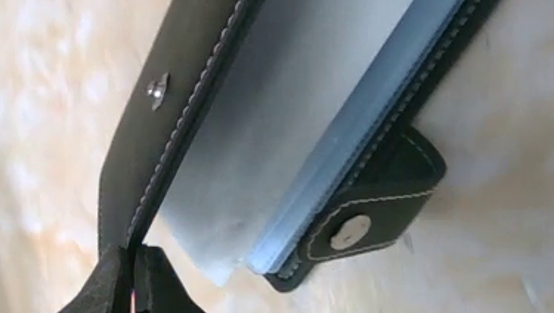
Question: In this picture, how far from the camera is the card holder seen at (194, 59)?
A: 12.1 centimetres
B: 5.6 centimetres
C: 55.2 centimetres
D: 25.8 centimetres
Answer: A: 12.1 centimetres

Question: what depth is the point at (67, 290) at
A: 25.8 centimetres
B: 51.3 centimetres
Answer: A: 25.8 centimetres

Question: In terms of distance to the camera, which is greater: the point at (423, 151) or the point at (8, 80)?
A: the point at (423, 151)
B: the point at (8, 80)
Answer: B: the point at (8, 80)

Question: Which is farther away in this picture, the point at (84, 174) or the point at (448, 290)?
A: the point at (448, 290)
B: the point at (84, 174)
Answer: B: the point at (84, 174)

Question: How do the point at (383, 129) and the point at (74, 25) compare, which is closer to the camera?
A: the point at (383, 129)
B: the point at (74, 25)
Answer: A: the point at (383, 129)

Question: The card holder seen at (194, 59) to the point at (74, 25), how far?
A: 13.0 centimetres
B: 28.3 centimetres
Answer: A: 13.0 centimetres

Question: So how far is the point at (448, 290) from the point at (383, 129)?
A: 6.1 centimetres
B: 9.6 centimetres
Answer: A: 6.1 centimetres

